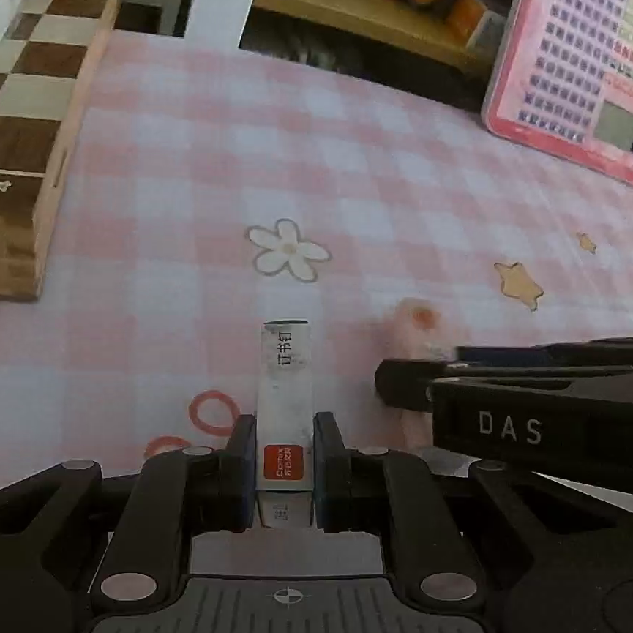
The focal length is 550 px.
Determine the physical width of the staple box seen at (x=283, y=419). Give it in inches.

0.5 inches

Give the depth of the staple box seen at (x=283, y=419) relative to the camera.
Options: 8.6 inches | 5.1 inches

5.1 inches

